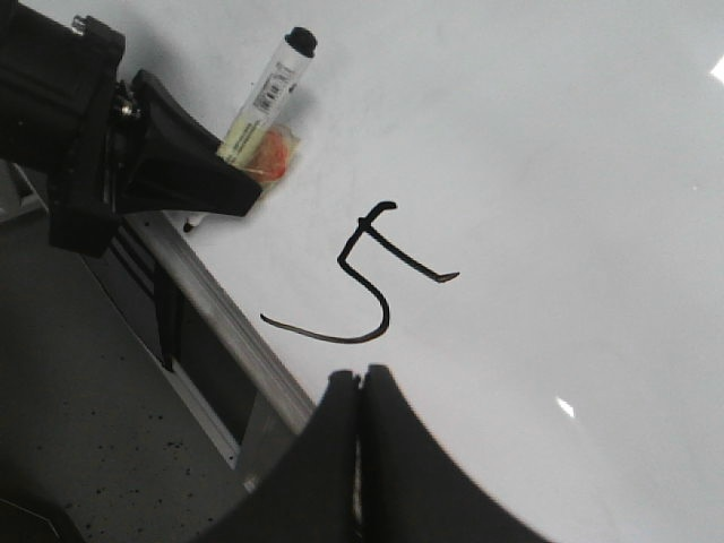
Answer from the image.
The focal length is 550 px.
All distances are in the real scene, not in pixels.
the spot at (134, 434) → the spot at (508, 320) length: 104.6 cm
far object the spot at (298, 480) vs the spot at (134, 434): the spot at (134, 434)
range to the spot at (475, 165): 27.3 cm
